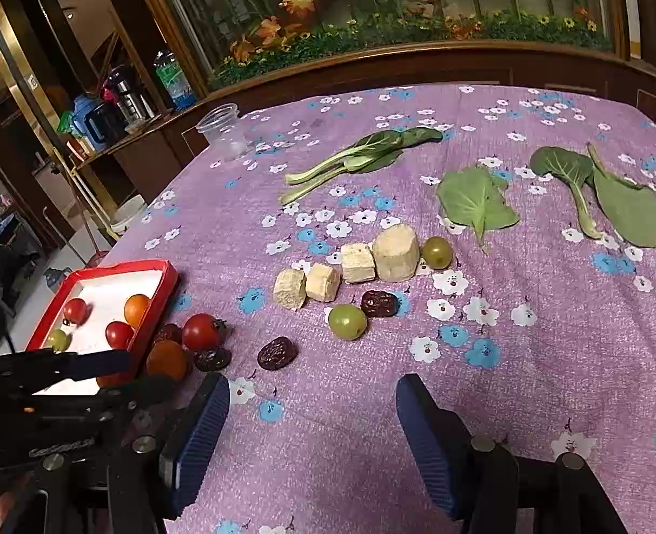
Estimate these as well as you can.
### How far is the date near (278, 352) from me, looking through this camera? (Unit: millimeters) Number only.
221

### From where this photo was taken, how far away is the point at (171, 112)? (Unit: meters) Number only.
1.361

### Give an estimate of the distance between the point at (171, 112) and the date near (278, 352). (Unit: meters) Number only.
1.572

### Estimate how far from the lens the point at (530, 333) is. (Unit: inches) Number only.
7.4

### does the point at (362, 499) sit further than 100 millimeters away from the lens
yep

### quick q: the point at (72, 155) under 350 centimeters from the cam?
yep

